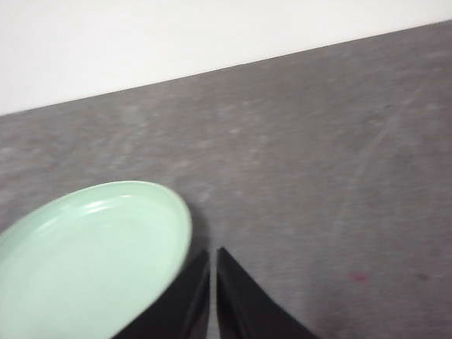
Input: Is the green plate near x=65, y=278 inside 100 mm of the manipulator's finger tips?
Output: no
